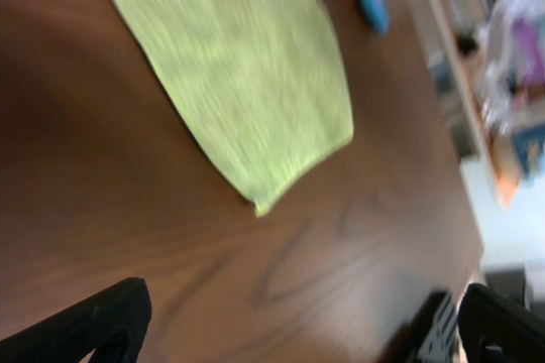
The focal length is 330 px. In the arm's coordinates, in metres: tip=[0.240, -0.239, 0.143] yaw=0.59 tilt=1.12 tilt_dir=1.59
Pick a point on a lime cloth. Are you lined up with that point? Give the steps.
Lime cloth: at (242, 53)
Spot straight below the gripper: (104, 304)
Error right in the picture ≈ 0.069 m
Error up in the picture ≈ 0.232 m
Picture right, in the arm's axes = (cos(yaw), sin(yaw)) = (cos(0.59), sin(0.59)) = (0.831, 0.556)
Picture up, in the arm's axes = (-sin(yaw), cos(yaw)) = (-0.556, 0.831)
Move = error right × picture right + error up × picture up = 0.069 × (0.831, 0.556) + 0.232 × (-0.556, 0.831) = (-0.072, 0.231) m
New position = tip + move = (0.240, -0.239) + (-0.072, 0.231) = (0.168, -0.008) m
Distance to move = √((-0.072)² + 0.231²) = 0.242 m
Lined up (within 0.02 m)? 0.242 ≥ 0.02, so no
